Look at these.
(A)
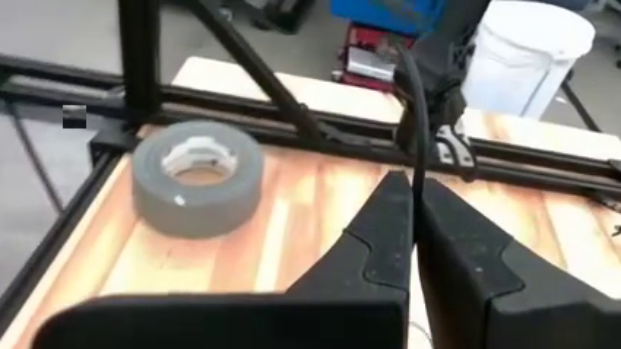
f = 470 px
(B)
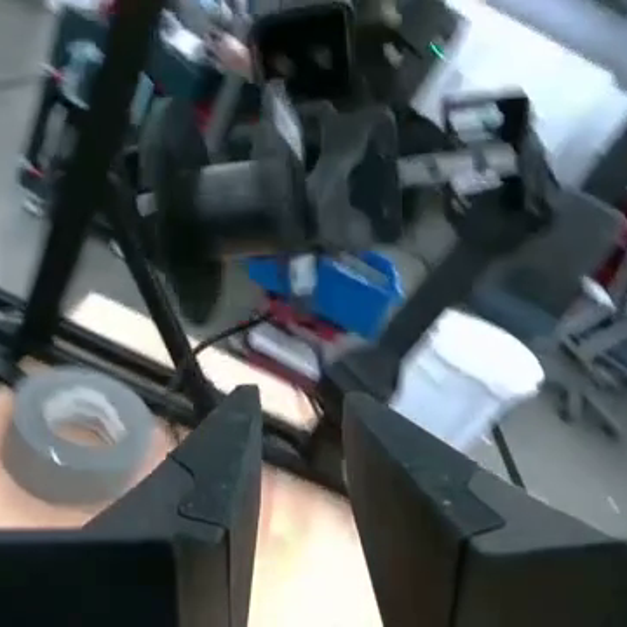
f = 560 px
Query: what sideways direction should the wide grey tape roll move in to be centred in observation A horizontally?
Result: Right
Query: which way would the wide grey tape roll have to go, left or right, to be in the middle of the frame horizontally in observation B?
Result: Right
